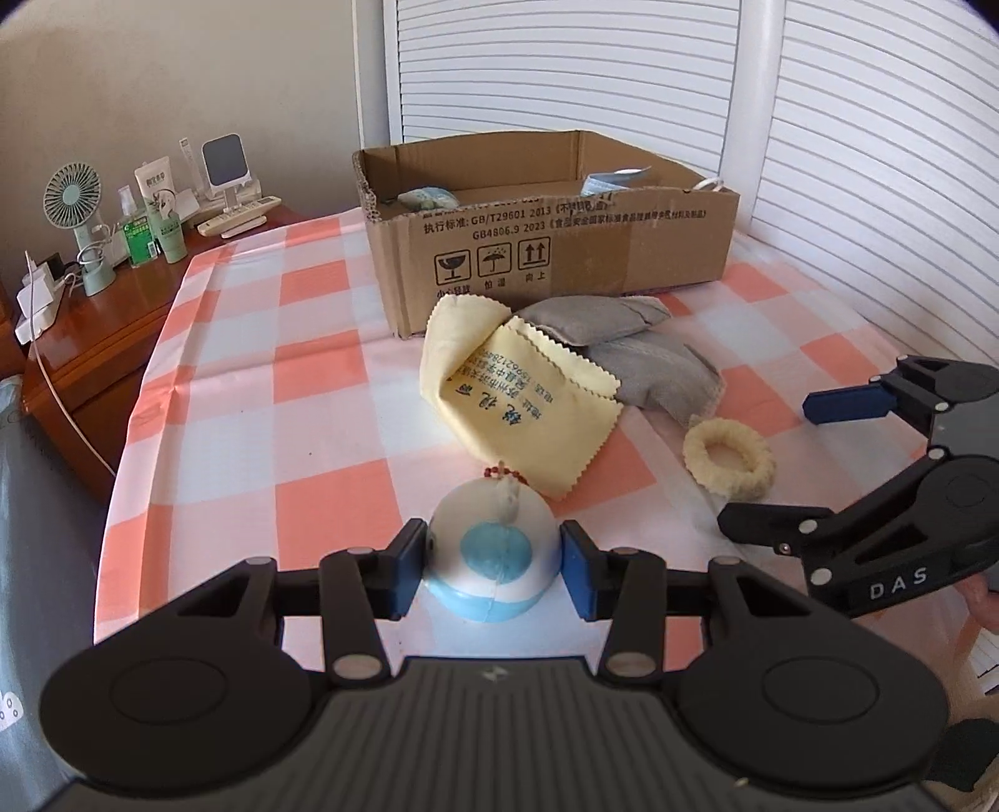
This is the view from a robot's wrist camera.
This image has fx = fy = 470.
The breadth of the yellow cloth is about 9.9 cm.
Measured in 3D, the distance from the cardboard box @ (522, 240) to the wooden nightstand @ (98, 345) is 50.1 cm.
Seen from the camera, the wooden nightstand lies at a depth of 39.4 cm.
